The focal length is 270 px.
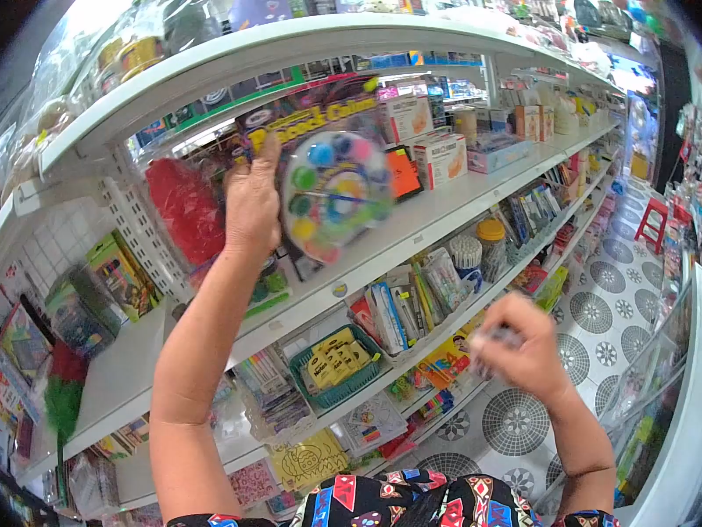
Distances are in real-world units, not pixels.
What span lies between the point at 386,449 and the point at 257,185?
1.143m

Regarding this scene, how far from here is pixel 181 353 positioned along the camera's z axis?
0.211 m

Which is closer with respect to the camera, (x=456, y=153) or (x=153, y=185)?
(x=153, y=185)

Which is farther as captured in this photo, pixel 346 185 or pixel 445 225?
pixel 445 225

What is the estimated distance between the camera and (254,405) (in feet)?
1.880

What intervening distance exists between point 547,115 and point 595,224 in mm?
1880

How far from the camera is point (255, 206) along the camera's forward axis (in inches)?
8.63

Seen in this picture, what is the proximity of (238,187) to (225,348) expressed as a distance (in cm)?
15.9

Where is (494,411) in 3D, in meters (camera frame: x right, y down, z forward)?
(0.752, 0.763, 1.108)

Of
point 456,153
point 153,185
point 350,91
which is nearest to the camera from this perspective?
point 350,91

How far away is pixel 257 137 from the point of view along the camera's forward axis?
0.752ft

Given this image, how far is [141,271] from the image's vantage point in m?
0.464

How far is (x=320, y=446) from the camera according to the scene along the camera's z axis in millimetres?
764

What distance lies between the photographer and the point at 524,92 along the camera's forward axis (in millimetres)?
733

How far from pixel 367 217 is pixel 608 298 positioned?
91.70 inches

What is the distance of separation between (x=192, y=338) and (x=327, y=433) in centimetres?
77.7

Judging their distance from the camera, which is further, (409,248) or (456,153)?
(456,153)

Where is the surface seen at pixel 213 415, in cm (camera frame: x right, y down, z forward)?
(-37.2, 39.6, 56.4)

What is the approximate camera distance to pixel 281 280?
38.5 cm

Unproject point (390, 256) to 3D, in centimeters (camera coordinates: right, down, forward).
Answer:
(6.4, -1.2, 44.0)

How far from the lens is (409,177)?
21.13 inches

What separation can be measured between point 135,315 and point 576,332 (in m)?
2.201

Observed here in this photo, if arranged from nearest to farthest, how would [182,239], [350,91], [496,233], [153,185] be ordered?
[350,91] → [153,185] → [182,239] → [496,233]
